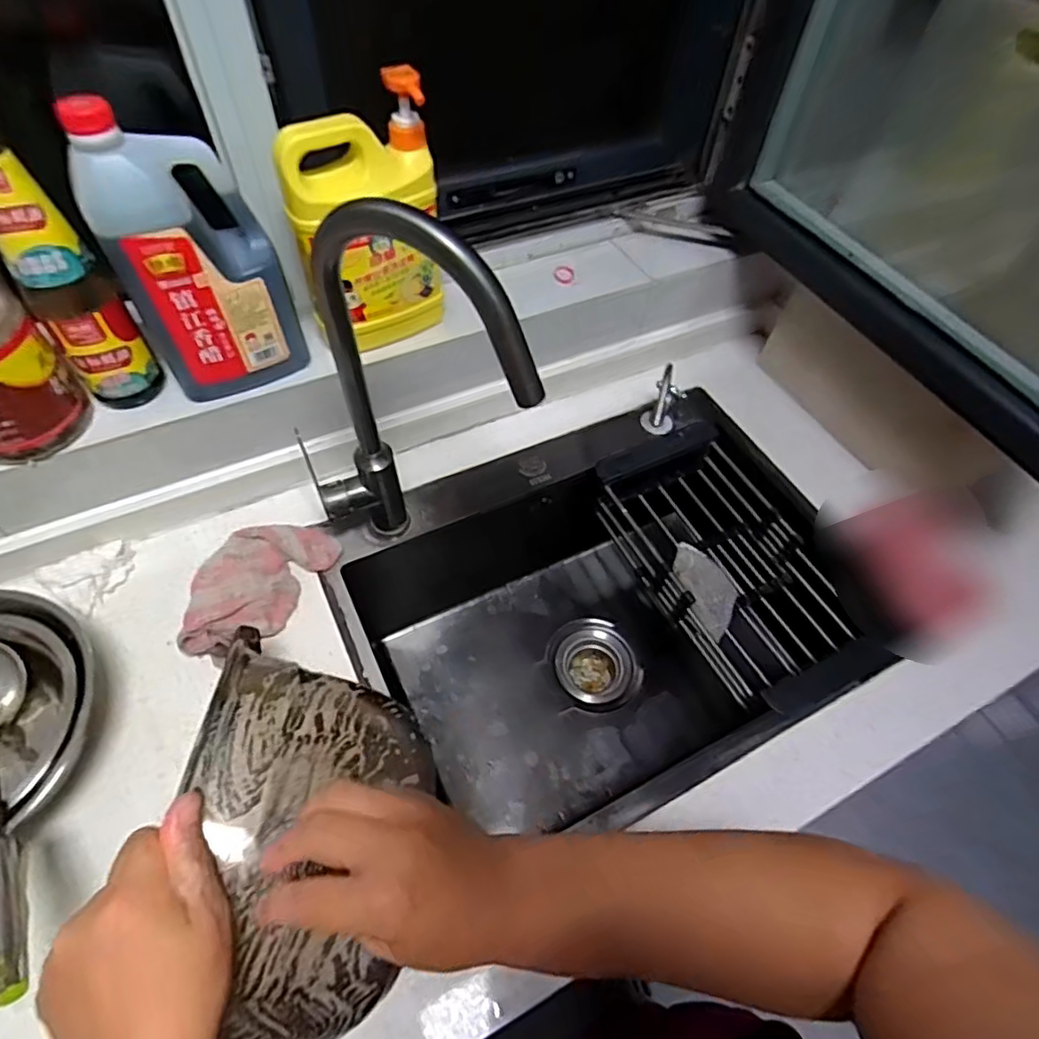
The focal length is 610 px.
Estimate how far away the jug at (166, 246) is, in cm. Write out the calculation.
Edges: (93, 94), (253, 389)
Real span ≈ 31.0 cm
Span in pixels = √((253 - 93)² + (389 - 94)²) = 336 px
Depth = focal length · real span / span in pixels = 610 · 31.0 / 336 = 56.3 cm
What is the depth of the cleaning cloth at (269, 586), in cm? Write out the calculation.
Edges: (298, 526), (193, 656)
Real span ≈ 18.0 cm
Span in pixels = √((298 - 193)² + (656 - 526)²) = 167 px
Depth = focal length · real span / span in pixels = 610 · 18.0 / 167 = 65.7 cm
